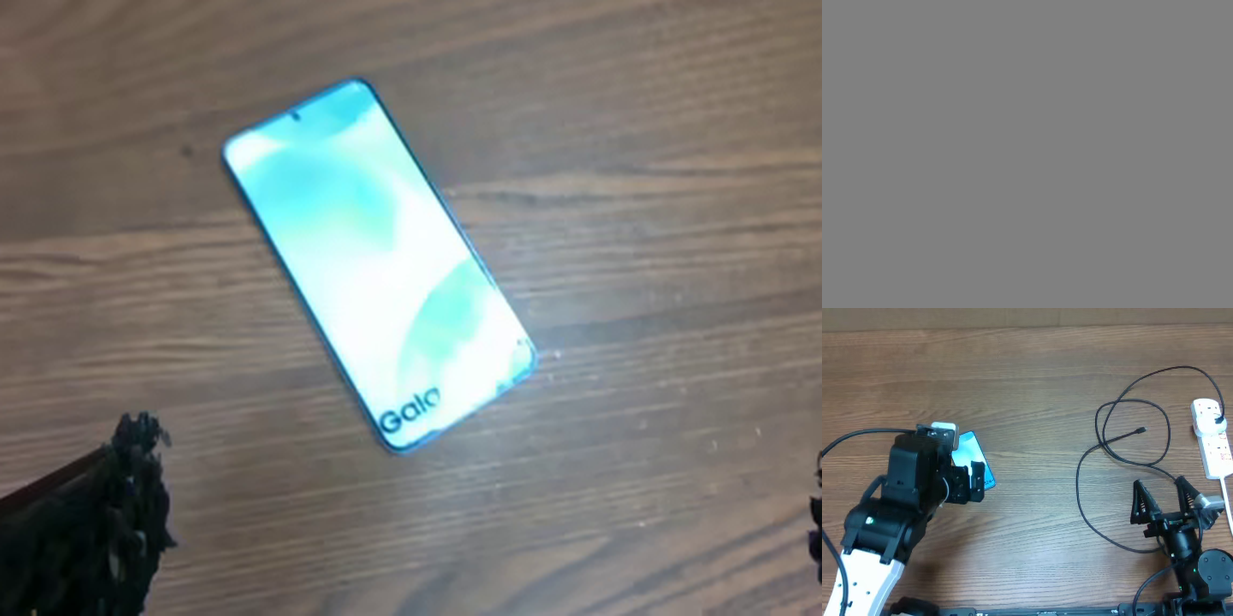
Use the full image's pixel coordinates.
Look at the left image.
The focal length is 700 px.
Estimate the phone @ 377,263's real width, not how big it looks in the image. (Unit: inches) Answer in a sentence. A grasp on the phone @ 377,263 requires a jaw opening of about 3.0 inches.
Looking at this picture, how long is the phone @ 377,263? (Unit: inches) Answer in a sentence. Judging from the image, the phone @ 377,263 is about 6.3 inches long.
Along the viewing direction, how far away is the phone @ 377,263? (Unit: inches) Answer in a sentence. Judging by eye, the phone @ 377,263 is 12.0 inches from the camera.
